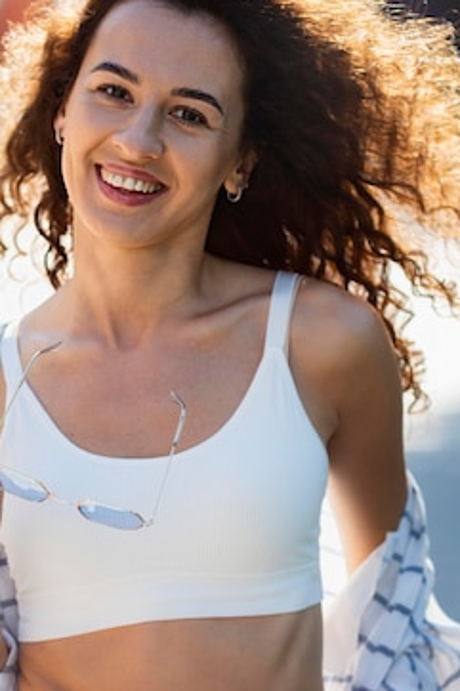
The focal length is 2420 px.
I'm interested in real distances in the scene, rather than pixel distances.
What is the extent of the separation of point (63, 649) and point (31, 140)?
2.71 feet

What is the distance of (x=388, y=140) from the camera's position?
333 centimetres

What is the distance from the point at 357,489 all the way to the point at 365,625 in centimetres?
18

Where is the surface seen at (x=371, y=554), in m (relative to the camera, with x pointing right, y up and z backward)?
(0.18, -0.27, -3.13)

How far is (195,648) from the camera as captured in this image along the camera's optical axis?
112 inches

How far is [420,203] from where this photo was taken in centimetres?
337

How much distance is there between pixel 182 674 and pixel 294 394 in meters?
0.36

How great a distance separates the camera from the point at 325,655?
317cm

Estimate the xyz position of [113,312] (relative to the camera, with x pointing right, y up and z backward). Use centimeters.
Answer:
(-15, 4, -306)

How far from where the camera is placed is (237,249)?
3308 mm

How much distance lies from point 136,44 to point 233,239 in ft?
1.28

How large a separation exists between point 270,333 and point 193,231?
7.3 inches

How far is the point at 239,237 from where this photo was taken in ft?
10.8

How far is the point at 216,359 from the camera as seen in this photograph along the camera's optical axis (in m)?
2.98

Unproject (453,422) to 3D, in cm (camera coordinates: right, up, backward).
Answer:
(98, -34, -1071)

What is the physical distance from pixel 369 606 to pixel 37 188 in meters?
0.81

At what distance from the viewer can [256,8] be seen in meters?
3.09

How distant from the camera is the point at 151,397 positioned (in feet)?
9.71
